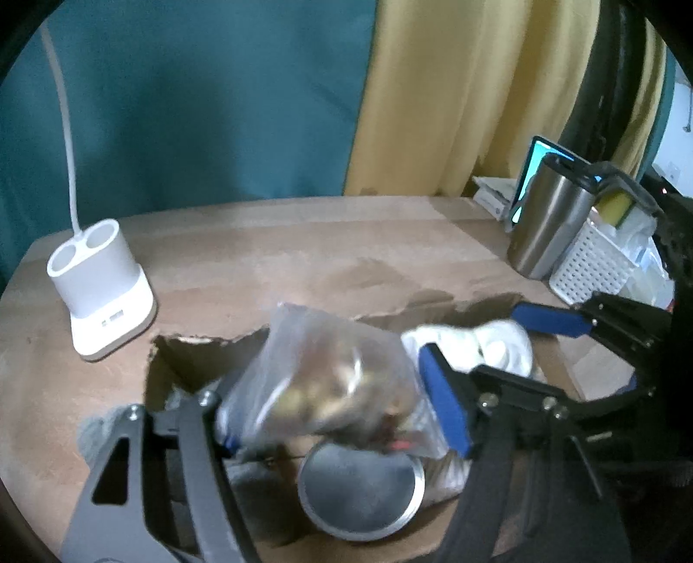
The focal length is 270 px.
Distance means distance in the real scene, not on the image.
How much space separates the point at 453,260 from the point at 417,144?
7.05 inches

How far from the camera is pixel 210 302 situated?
0.222 meters

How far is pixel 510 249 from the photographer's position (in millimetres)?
324

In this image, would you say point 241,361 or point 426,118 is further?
point 426,118

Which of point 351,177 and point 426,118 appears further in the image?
point 351,177

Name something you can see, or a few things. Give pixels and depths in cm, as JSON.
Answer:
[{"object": "cardboard box", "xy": [182, 347], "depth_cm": 12.2}, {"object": "tin can", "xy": [362, 494], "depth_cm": 8.2}]

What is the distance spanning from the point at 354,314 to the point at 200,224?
23.2 cm

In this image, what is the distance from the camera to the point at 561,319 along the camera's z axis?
0.128m

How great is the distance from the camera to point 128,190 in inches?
10.52

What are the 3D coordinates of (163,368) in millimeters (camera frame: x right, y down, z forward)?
(-100, 49, 115)

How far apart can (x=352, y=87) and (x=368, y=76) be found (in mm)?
25

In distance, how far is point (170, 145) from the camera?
0.816ft

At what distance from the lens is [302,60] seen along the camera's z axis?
22.2 cm

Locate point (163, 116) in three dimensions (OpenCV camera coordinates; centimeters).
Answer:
(-21.8, -19.6, 21.5)

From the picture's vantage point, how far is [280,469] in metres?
0.132

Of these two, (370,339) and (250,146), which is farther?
(250,146)

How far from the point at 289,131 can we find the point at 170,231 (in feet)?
0.662

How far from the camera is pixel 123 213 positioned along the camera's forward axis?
11.40 inches
